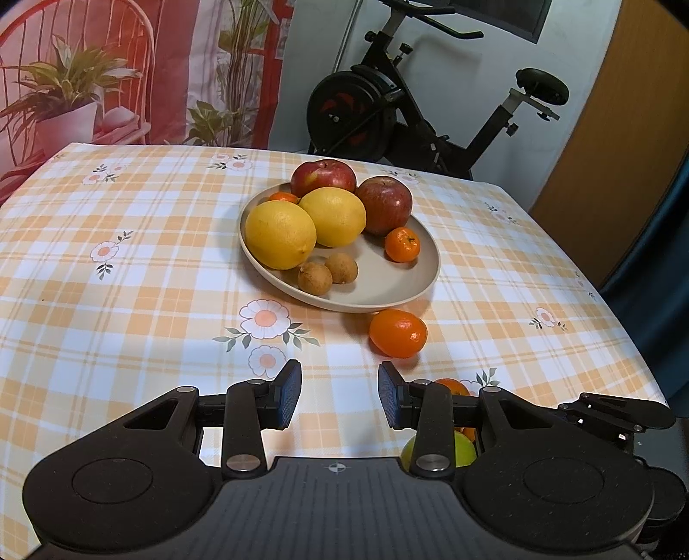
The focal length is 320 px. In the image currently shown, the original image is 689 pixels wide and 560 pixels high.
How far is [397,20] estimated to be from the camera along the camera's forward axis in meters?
0.929

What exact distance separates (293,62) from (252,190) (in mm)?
1300

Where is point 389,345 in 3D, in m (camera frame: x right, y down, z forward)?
(0.037, 0.038, 0.229)

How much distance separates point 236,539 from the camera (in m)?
0.039

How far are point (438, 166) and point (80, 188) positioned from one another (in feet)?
3.799

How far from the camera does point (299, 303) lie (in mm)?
263

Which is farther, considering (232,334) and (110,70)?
(110,70)

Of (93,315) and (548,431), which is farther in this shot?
(93,315)

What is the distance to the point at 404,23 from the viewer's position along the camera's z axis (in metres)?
1.119

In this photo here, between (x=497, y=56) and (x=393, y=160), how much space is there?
27.90 inches

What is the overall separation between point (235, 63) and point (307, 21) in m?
0.768

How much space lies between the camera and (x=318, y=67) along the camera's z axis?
1330 millimetres

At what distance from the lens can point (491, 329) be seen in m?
0.292

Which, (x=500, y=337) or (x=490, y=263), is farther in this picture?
(x=490, y=263)

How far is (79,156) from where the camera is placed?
1.186ft

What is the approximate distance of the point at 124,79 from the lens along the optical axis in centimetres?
44.2

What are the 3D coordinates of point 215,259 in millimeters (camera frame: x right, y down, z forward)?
(-110, -30, 275)

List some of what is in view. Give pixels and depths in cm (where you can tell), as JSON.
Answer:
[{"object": "beige plate", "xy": [401, 287], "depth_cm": 29.6}, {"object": "orange plaid floral cloth", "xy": [129, 280], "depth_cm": 23.5}, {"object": "exercise bike", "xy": [414, 116]}]
